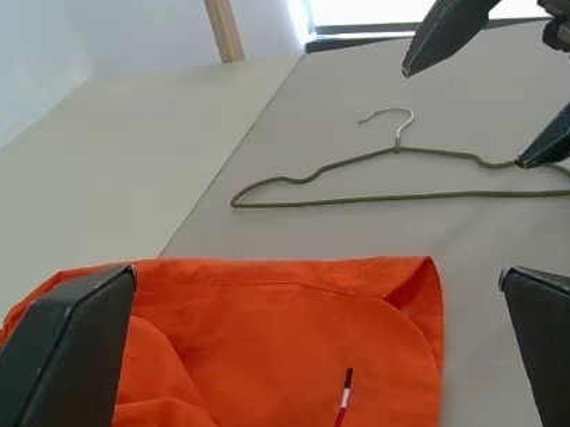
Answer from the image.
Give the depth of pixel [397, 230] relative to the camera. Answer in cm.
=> 43.3
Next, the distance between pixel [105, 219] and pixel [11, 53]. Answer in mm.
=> 440
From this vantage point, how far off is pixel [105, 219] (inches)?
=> 22.9
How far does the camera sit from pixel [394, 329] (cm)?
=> 33.2
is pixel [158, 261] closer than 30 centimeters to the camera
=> no
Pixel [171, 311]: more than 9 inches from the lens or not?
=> yes
